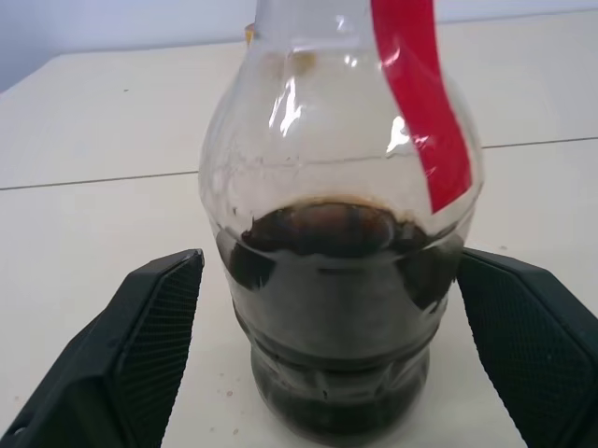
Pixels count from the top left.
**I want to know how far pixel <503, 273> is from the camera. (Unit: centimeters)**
Approximately 8.0 cm.

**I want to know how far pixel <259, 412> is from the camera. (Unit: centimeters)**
Approximately 13.6 cm.

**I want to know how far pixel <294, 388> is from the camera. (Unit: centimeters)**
Approximately 10.8 cm.

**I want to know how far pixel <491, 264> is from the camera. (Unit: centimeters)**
Approximately 8.4 cm.

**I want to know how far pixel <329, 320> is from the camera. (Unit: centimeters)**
Approximately 8.3 cm.

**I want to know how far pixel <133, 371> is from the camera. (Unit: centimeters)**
Approximately 6.2 cm.

